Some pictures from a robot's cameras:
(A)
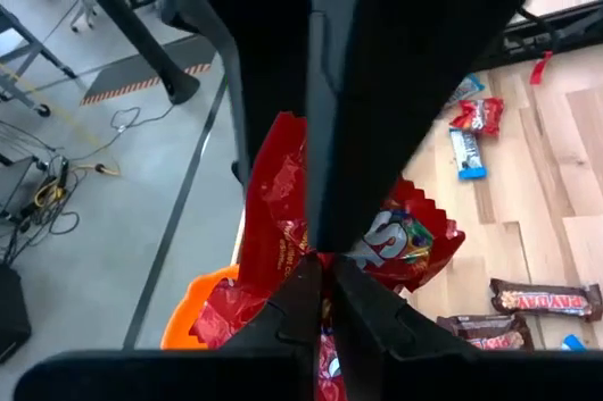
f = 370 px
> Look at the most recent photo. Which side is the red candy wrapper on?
right
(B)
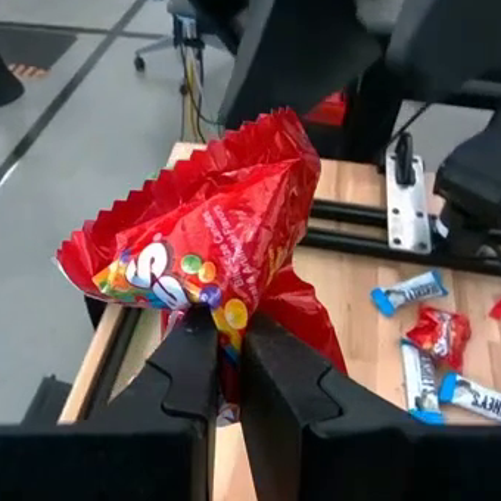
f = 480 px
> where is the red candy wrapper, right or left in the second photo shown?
right
